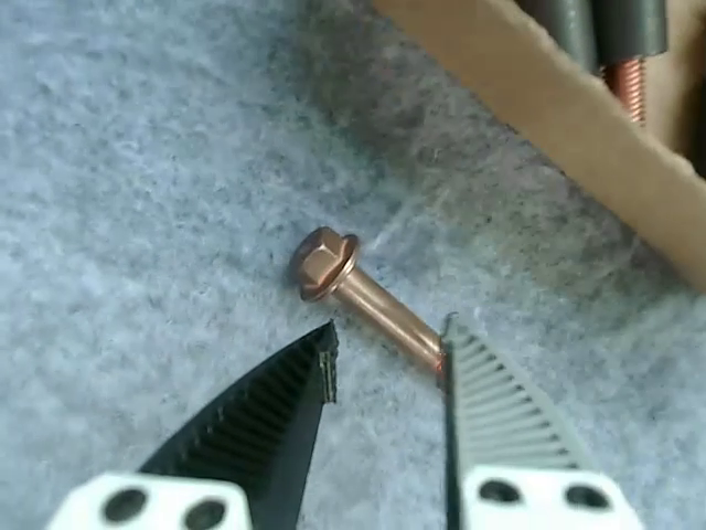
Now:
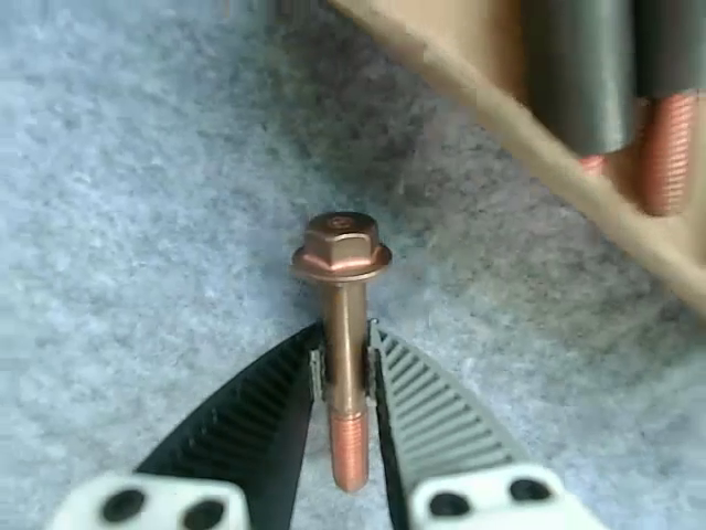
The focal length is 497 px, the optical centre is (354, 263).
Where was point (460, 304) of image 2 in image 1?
[466, 256]
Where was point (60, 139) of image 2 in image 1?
[113, 109]
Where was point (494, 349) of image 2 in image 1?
[496, 298]
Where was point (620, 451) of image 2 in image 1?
[613, 396]
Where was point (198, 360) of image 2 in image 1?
[229, 320]
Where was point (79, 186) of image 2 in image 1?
[128, 152]
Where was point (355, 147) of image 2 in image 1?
[373, 114]
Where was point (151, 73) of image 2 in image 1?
[199, 51]
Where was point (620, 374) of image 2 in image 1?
[604, 319]
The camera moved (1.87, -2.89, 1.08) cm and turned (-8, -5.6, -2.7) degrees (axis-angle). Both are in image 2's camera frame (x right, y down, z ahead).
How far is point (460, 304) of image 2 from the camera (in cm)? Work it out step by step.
Match in image 1: (466, 256)
Lens distortion: small
Corrected for the turn = (466, 256) rotated by (8, 5.6, 2.7) degrees = (522, 192)
Disparity in y = 192 - 304 = -112 px
Pixels from centre = 192 - 263 = -71 px
Depth = (focal length * move down - pixels from centre * move ahead) / disparity = (497 * (-2.89) - (-71) * 1.08) / (-112) = (-1436.33 - (-76.68)) / (-112) = -1359.65 / (-112) = 12.1 cm
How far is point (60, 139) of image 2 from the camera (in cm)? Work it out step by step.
Match in image 1: (113, 109)
Lens distortion: small
Corrected for the turn = (113, 109) rotated by (8, 5.6, 2.7) degrees = (168, 27)
Disparity in y = 27 - 139 = -112 px
Pixels from centre = 27 - 263 = -236 px
Depth = (focal length * move down - pixels from centre * move ahead) / disparity = (497 * (-2.89) - (-236) * 1.08) / (-112) = (-1436.33 - (-254.88)) / (-112) = -1181.45 / (-112) = 10.5 cm
